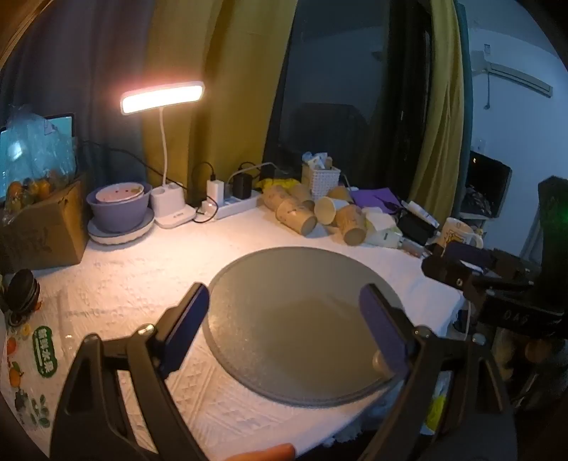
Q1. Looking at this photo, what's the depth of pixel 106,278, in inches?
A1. about 10.6 in

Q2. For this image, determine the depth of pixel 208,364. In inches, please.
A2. about 7.9 in

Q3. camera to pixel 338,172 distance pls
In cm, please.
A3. about 64.8 cm

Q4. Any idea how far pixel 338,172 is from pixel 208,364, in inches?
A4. about 24.1 in

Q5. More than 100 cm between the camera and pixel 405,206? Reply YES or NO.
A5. NO

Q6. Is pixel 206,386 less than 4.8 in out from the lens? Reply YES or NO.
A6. NO

